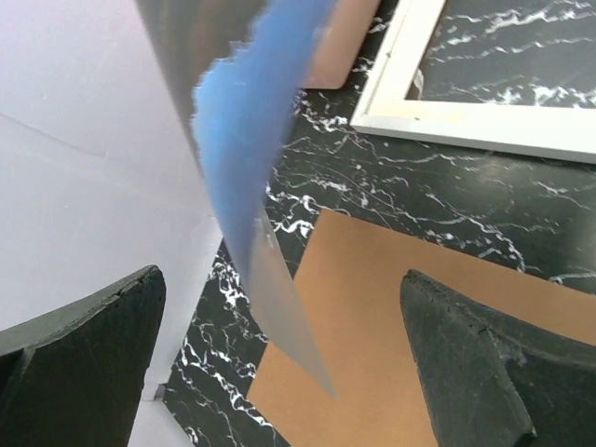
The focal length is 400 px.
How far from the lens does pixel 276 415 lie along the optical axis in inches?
21.41

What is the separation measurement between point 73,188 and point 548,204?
61.9cm

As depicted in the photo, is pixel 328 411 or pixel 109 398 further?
pixel 328 411

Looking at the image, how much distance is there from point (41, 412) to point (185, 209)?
2.190 ft

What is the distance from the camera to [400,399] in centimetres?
43.1

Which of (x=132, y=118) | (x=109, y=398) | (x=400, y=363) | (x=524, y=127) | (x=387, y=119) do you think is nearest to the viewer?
(x=109, y=398)

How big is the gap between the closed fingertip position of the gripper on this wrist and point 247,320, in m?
0.515

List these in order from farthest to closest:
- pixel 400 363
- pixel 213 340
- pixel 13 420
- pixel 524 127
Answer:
pixel 213 340, pixel 400 363, pixel 524 127, pixel 13 420

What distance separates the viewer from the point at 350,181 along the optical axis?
57.1 centimetres

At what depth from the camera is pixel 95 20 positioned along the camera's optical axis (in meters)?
0.569

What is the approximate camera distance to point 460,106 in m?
0.463

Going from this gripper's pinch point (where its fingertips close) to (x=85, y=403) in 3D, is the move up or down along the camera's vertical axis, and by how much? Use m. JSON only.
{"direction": "down", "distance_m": 0.022}

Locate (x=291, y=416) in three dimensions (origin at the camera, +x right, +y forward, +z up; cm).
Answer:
(-0.8, 52.6, -25.4)

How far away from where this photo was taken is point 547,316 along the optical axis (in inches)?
14.24

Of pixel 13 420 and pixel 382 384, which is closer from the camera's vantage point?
pixel 13 420

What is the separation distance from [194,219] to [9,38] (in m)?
0.374

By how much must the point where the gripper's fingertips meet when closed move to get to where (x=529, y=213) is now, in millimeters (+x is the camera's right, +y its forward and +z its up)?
(233, 248, 29)

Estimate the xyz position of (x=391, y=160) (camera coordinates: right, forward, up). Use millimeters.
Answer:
(122, 531, 82)

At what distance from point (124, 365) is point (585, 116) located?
44.4 centimetres

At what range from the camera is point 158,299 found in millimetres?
144

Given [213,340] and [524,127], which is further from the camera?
[213,340]

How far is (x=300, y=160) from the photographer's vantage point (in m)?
0.658

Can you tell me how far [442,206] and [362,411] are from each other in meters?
0.252

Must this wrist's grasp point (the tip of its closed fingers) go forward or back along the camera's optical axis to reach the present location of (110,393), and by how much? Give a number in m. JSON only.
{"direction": "back", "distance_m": 0.046}

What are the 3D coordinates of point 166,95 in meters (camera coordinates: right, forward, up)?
(-0.216, 0.655, 0.210)

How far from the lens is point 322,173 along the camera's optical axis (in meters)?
0.614

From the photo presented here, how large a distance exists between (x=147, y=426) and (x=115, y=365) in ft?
2.247
